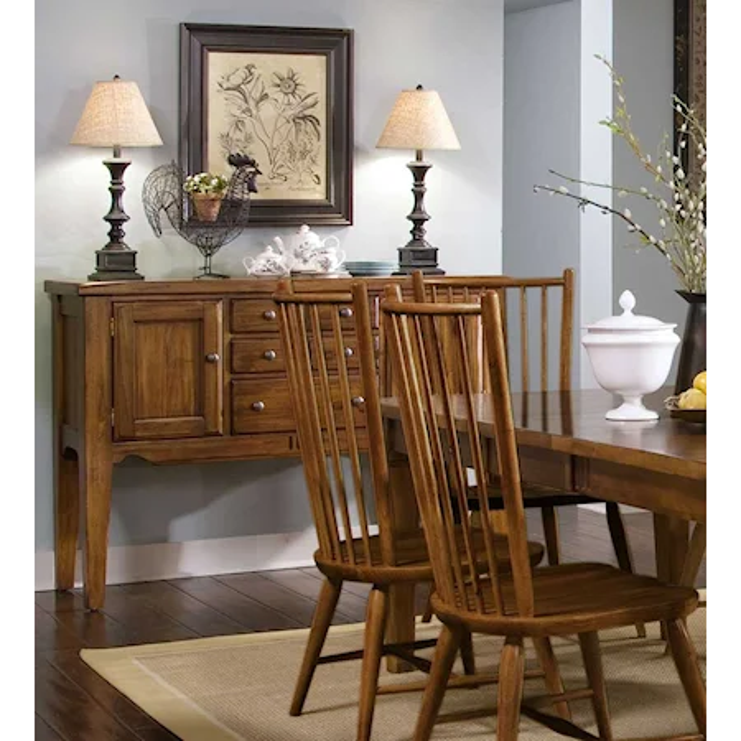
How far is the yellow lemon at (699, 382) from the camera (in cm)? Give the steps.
Edges: (705, 370), (704, 396)
Real span ~ 5.0 cm
Apparent span = sqrt((705 - 704)**2 + (396 - 370)**2) = 26 px
Focal length ~ 2200 px
Depth = focal length * real span / apparent span = 2200 * 5.0 / 26 = 423.1 cm
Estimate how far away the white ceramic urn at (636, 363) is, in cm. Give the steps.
Edges: (627, 289), (627, 421)
Real span ~ 24.8 cm
Apparent span = 421 - 289 = 132 px
Depth = focal length * real span / apparent span = 2200 * 24.8 / 132 = 413.3 cm
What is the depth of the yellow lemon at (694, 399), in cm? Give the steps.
Edges: (677, 399), (708, 399)
Real span ~ 5.7 cm
Apparent span = 708 - 677 = 31 px
Depth = focal length * real span / apparent span = 2200 * 5.7 / 31 = 404.5 cm
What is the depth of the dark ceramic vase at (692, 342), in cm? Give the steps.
Edges: (683, 289), (682, 392)
Real span ~ 20.3 cm
Apparent span = sqrt((683 - 682)**2 + (392 - 289)**2) = 103 px
Depth = focal length * real span / apparent span = 2200 * 20.3 / 103 = 433.6 cm
